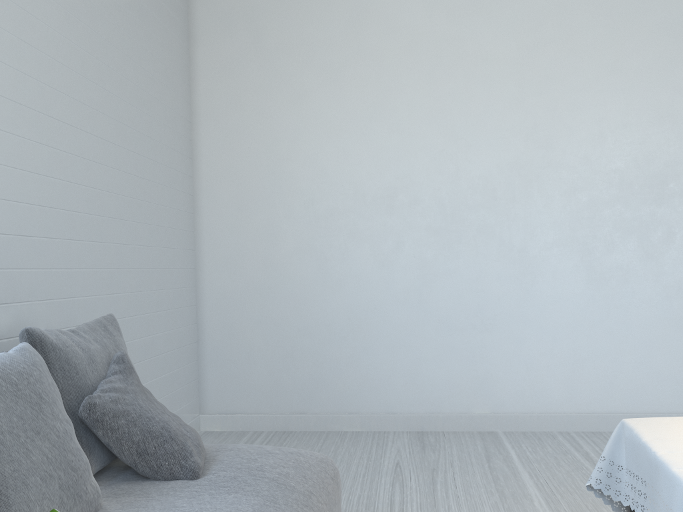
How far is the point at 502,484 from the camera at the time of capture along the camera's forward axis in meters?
3.41

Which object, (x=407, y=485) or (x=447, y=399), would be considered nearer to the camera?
(x=407, y=485)

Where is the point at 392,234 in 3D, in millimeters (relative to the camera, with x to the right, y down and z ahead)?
(398, -253, 4613)

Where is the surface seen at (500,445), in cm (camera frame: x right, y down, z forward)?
(112, 126, 415)

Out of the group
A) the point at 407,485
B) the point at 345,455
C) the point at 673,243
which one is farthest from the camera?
the point at 673,243

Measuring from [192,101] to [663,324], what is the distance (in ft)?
13.2

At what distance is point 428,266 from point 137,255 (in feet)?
7.01

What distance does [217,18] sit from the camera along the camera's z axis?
15.6 feet

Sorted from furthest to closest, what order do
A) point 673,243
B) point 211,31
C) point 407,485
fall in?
point 211,31 > point 673,243 > point 407,485

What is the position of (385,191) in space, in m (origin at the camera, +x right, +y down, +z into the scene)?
(0.34, -0.59, 4.62)

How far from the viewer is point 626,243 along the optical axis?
442 cm

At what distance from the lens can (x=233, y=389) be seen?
475 cm

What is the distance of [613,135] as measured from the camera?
443 cm

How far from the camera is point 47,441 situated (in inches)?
66.8

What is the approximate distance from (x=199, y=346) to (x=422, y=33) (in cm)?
303

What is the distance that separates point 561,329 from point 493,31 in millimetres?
2329

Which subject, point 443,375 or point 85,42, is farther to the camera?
point 443,375

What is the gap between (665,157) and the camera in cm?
439

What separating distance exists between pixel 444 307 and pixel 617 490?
263 centimetres

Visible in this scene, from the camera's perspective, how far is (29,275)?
268 cm

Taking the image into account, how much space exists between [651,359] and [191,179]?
12.5 ft

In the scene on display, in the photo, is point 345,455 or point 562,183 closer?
point 345,455

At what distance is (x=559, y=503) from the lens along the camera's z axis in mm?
3129
